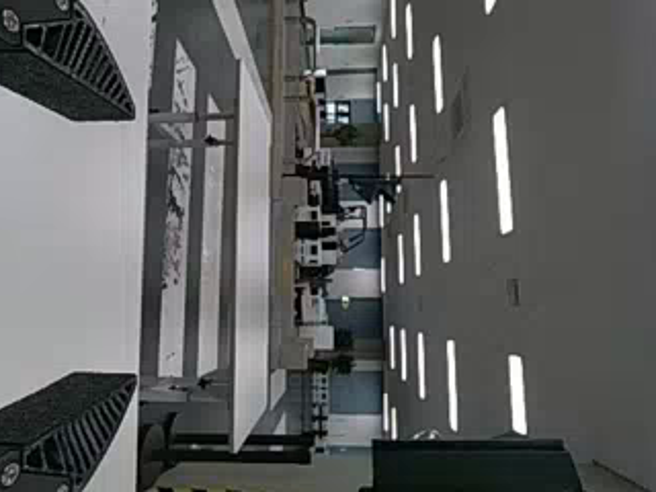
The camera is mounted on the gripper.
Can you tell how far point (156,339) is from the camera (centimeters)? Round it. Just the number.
250
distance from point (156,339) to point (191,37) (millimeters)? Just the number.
2169
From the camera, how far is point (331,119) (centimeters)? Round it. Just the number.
997
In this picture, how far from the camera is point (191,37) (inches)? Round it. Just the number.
125
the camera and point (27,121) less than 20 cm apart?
no
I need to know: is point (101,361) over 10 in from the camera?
yes
